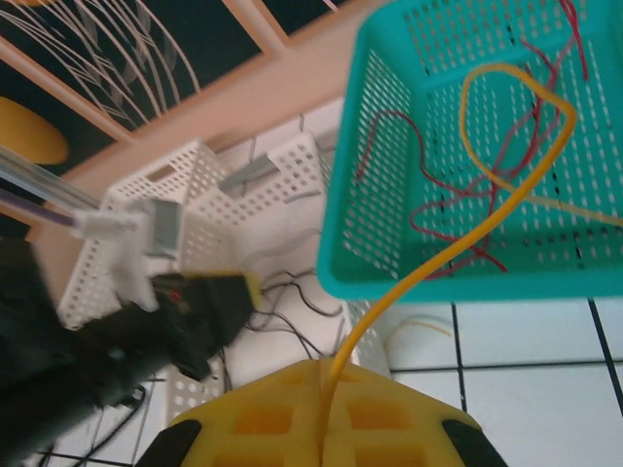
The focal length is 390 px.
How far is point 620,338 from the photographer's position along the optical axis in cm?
26.4

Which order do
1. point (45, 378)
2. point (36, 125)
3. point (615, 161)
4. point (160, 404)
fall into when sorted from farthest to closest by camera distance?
point (36, 125)
point (160, 404)
point (615, 161)
point (45, 378)

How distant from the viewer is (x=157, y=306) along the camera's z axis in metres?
0.267

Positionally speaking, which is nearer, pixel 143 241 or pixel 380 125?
pixel 143 241

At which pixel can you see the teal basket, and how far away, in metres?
(458, 284), 0.236 metres

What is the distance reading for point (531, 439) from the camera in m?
0.265

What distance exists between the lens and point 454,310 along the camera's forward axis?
33.8cm

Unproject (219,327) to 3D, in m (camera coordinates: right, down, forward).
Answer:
(-0.068, 0.066, 0.284)

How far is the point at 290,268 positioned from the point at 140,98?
0.394 metres

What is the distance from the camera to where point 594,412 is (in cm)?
25.4

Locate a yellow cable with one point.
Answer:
(458, 248)

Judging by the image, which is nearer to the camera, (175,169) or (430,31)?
(430,31)

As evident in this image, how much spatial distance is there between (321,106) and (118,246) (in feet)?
1.358

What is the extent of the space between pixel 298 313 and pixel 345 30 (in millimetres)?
366

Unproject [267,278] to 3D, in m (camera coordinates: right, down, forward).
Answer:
(-0.055, 0.051, 0.479)

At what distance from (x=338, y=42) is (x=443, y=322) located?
0.388 metres

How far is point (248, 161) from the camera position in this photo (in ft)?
2.090

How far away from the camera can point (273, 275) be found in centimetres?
47.6

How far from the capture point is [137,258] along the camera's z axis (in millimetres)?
261
